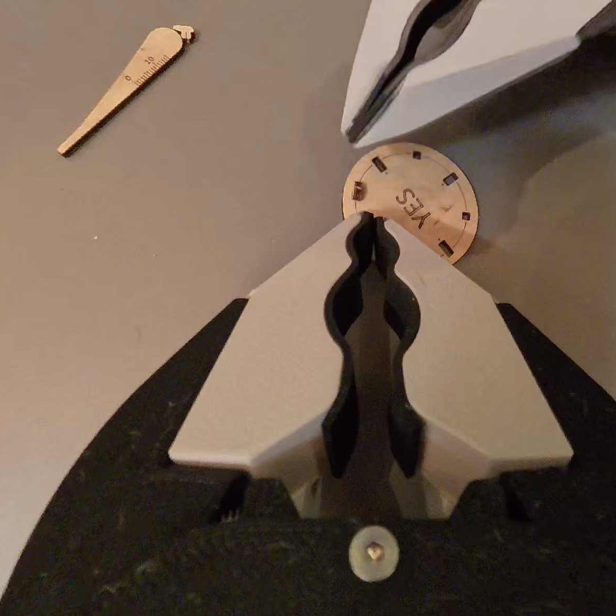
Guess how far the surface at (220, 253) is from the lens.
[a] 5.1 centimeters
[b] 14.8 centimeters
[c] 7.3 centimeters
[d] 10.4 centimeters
b
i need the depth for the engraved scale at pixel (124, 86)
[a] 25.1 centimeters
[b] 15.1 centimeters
b
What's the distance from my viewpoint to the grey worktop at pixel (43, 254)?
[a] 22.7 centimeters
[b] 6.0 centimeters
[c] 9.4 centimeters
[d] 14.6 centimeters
d
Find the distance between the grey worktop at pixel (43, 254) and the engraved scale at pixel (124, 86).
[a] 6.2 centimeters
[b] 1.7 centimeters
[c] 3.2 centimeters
a
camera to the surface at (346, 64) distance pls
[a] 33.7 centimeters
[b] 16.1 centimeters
b
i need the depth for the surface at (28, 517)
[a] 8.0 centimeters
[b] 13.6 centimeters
b
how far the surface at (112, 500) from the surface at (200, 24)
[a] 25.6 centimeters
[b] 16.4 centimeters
b
